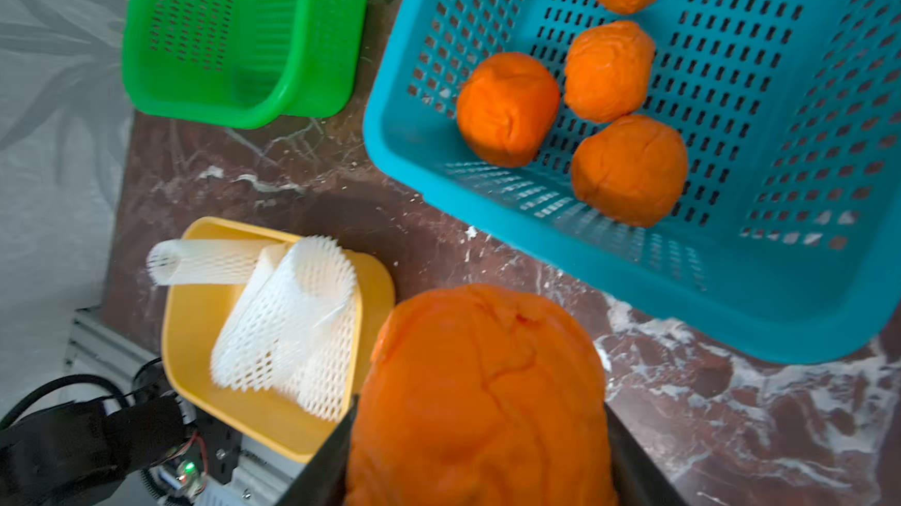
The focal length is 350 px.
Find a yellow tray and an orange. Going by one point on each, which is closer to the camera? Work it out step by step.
Yellow tray: at (265, 415), depth ≈ 31.1 cm
Orange: at (479, 439), depth ≈ 6.3 cm
Depths: 6.3 < 31.1
Closer: orange
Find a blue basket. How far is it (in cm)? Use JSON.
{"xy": [817, 29], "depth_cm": 22.0}
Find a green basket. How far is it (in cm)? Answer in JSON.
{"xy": [241, 45], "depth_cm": 43.4}
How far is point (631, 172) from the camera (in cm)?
20.1
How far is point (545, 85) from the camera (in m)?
0.232
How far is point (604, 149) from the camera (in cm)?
20.8
